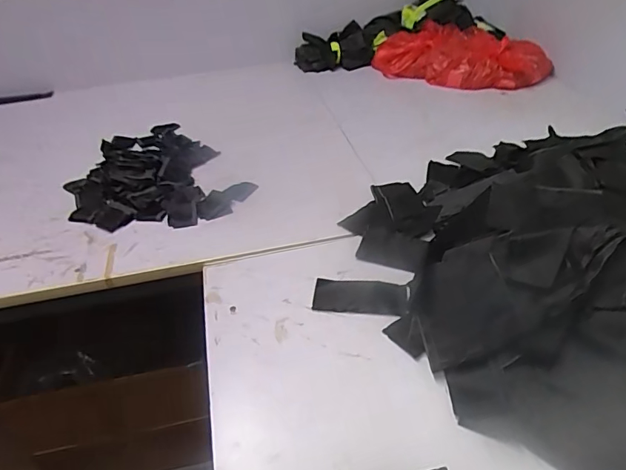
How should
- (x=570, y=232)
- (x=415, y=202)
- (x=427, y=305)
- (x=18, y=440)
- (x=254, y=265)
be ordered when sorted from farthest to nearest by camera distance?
1. (x=18, y=440)
2. (x=415, y=202)
3. (x=254, y=265)
4. (x=427, y=305)
5. (x=570, y=232)

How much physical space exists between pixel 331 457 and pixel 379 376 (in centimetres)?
9.9

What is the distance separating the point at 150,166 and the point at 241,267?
0.345 m

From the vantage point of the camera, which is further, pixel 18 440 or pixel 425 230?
pixel 18 440

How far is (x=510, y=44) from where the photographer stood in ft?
3.814

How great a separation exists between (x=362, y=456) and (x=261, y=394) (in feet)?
0.389

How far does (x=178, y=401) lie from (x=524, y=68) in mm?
1086

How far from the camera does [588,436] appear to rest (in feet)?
1.352

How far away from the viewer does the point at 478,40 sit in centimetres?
117.5

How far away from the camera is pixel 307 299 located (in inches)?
22.99

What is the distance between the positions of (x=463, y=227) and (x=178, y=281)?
0.420m

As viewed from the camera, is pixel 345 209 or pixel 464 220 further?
pixel 345 209

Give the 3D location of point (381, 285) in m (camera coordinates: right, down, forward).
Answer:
(0.088, 0.064, 0.597)

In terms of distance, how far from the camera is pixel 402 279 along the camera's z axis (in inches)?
23.51

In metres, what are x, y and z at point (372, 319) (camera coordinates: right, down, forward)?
(0.070, 0.100, 0.550)

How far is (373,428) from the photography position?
0.446 metres

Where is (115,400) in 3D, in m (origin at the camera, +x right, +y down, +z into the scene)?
(-0.377, 0.317, 0.886)

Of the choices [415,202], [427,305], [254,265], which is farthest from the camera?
[415,202]

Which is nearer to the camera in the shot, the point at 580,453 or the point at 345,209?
the point at 580,453

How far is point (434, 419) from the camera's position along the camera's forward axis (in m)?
0.444

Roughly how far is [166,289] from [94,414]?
367mm

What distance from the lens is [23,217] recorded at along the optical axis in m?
0.798

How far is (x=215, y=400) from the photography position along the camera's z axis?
0.477 meters
